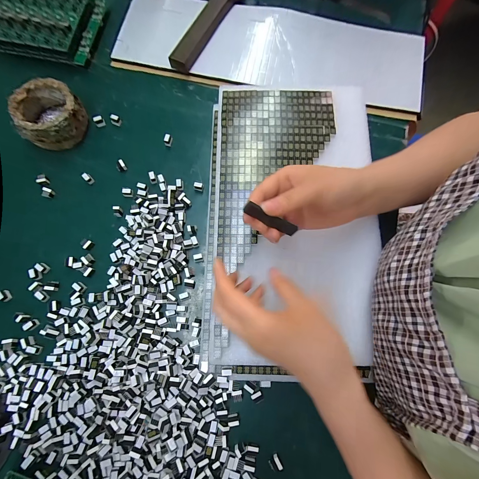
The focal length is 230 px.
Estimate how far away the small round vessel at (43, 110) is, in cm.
33.4
